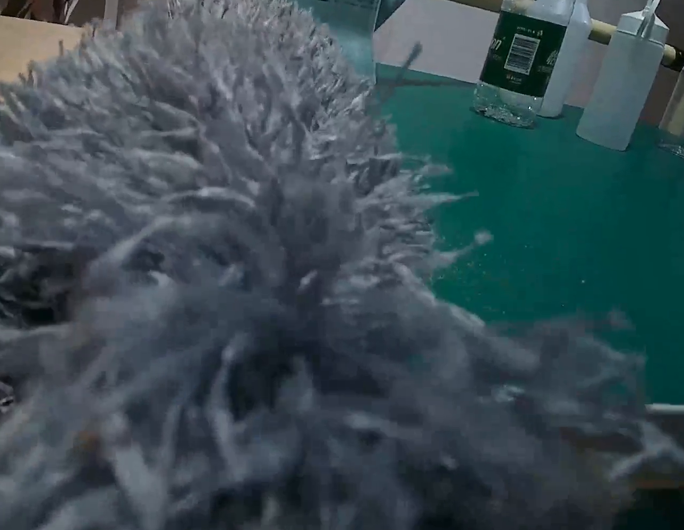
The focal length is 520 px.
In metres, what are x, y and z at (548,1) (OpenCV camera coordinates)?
(0.184, -0.222, 0.438)

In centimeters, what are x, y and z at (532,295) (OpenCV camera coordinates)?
(7.0, 1.1, 20.1)

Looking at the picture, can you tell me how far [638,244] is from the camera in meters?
0.286

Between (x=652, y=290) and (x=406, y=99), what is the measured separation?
0.993 feet

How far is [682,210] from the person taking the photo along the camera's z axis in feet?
1.256

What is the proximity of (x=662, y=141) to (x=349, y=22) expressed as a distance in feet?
1.448

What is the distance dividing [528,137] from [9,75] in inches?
16.90

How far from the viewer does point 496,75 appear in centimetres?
47.6

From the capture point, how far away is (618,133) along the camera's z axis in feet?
1.692

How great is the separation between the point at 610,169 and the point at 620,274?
0.231 m

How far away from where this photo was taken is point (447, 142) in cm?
37.6

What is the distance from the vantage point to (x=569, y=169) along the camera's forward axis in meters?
0.397

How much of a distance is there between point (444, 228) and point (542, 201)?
0.101m

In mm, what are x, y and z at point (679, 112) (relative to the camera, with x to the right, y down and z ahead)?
(398, -170, 602)

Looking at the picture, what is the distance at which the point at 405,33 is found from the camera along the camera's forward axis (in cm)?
146.3

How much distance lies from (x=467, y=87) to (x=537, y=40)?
0.200m

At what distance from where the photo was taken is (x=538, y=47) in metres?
0.454

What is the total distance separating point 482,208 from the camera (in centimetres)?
26.8
